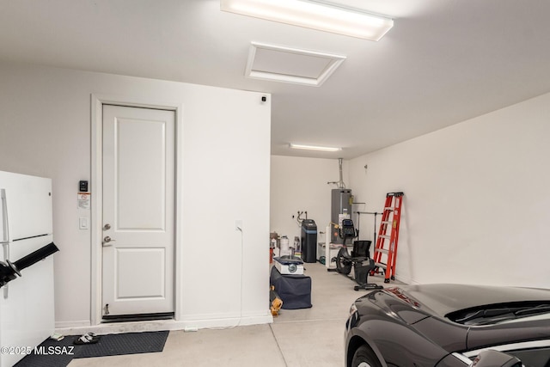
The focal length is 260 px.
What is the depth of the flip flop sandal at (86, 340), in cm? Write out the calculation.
Edge pixels: (73, 340), (99, 338)
Actual size ≈ 25.5 cm
Apparent size = √((99 - 73)² + (340 - 338)²) = 26 px
Distance from the camera = focal length · actual size / apparent size = 260 · 25.5 / 26 = 255.0 cm
